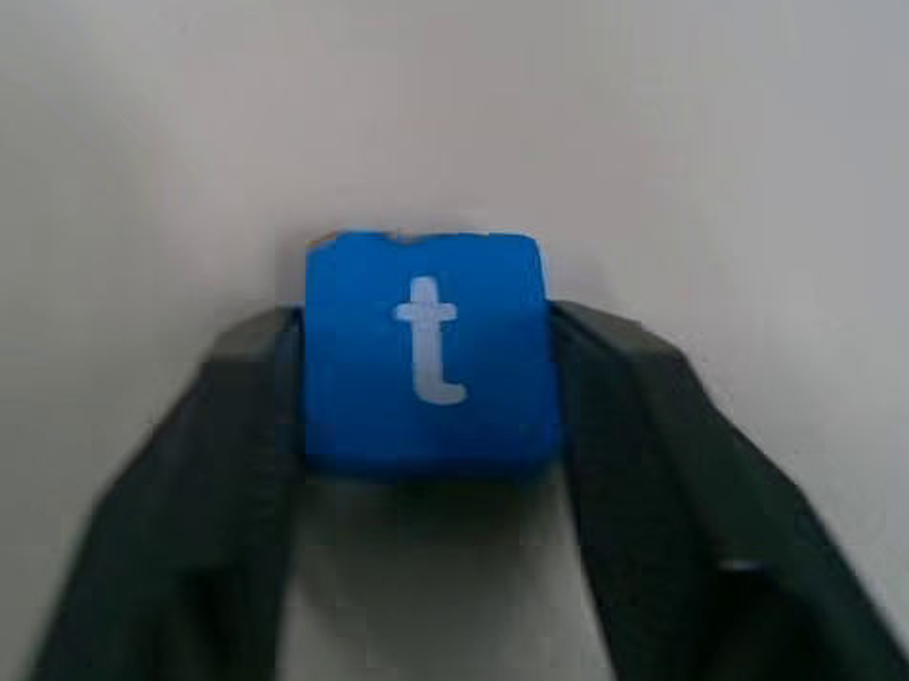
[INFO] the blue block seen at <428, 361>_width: 3.0 centimeters.
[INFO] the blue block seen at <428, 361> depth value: 9.2 centimeters.
